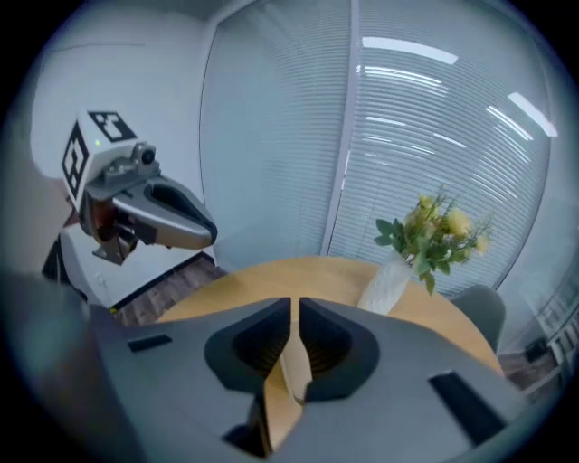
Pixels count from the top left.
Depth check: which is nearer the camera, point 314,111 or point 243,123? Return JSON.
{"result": "point 314,111"}

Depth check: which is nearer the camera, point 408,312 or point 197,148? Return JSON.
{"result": "point 408,312"}

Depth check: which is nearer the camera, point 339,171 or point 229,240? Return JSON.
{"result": "point 339,171"}

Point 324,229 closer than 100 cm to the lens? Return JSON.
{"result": true}

